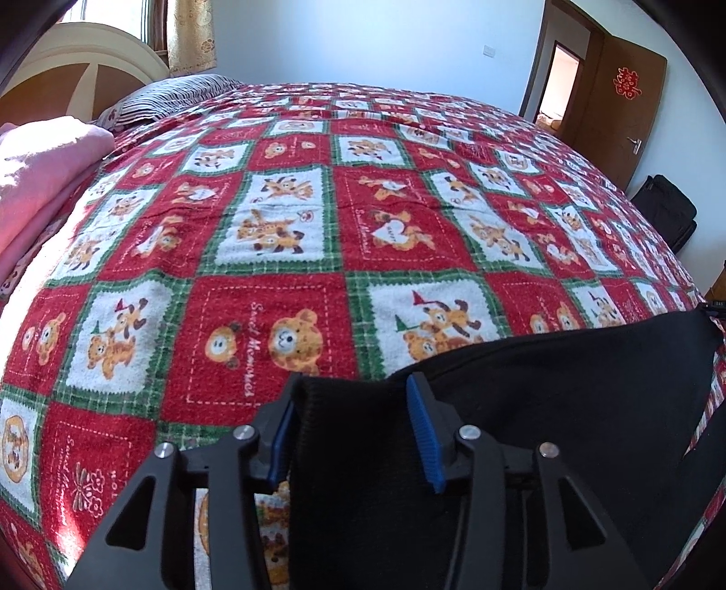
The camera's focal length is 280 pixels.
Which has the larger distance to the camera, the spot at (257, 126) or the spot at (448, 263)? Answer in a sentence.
In terms of distance to the camera, between the spot at (257, 126) and the spot at (448, 263) the larger belongs to the spot at (257, 126).

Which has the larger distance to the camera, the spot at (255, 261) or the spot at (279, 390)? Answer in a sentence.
In terms of distance to the camera, between the spot at (255, 261) and the spot at (279, 390) the larger belongs to the spot at (255, 261).

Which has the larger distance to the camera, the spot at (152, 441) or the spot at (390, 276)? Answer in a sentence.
In terms of distance to the camera, between the spot at (152, 441) and the spot at (390, 276) the larger belongs to the spot at (390, 276).

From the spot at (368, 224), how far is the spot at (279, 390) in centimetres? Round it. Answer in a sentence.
Measured in 3D, the distance from the spot at (368, 224) to the spot at (279, 390) is 14 centimetres.

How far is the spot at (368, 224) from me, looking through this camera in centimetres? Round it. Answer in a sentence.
In camera coordinates, the spot at (368, 224) has a depth of 20 centimetres.

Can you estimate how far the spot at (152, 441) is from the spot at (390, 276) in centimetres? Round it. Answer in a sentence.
The straight-line distance between the spot at (390, 276) and the spot at (152, 441) is 16 centimetres.

